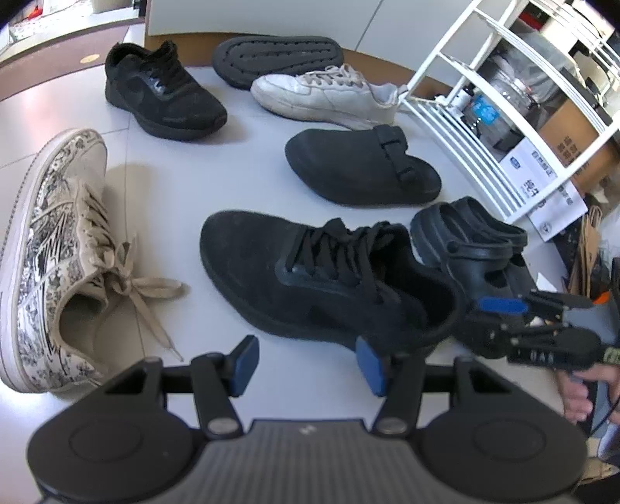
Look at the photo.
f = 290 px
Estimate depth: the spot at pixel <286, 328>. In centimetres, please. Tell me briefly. Roughly 27.1 cm from the viewpoint.
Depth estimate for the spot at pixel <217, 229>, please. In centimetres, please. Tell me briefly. 26.0 cm, roughly.
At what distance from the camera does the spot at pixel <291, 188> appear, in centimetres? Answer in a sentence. The spot at pixel <291, 188> sits about 39.0 cm away.
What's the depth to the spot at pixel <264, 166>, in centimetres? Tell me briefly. 39.4 cm from the camera.
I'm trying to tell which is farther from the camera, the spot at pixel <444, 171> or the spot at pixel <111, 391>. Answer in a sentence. The more distant is the spot at pixel <444, 171>.
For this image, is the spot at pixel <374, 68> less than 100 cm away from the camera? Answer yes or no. Yes
